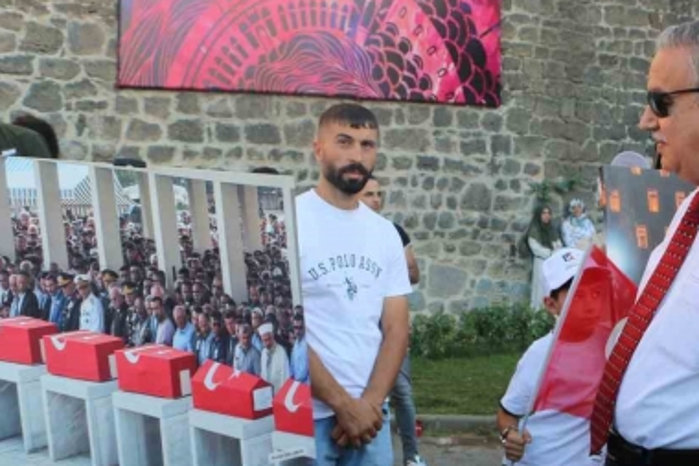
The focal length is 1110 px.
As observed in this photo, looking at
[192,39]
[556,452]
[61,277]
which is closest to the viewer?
[61,277]

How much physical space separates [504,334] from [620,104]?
13.0 feet

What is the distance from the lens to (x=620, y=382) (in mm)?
2779

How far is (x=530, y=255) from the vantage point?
48.0 feet

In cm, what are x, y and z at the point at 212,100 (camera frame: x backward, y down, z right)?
(-1292, -149, -154)

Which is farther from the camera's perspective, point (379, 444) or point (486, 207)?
point (486, 207)

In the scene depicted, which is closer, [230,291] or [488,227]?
[230,291]

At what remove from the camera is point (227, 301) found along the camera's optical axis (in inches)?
114

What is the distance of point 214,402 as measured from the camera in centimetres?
285

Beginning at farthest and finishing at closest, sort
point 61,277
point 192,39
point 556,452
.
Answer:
point 192,39 → point 556,452 → point 61,277

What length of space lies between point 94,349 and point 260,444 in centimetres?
49

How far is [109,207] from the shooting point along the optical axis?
279 cm

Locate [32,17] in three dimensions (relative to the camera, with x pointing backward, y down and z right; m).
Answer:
(-12.24, -2.26, -3.34)

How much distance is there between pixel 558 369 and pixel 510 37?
11.1 m

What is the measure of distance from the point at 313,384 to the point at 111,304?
1298 mm

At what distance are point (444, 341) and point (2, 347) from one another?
35.3ft

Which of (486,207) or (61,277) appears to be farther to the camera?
(486,207)

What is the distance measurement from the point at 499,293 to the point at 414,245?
133 cm

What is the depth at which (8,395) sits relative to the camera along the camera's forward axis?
268 cm

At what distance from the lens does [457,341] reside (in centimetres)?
1338

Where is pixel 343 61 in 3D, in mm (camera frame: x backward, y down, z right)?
(-13357, -2014, -65)

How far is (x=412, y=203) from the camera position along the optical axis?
14.0 m

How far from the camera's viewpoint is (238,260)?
9.60 ft
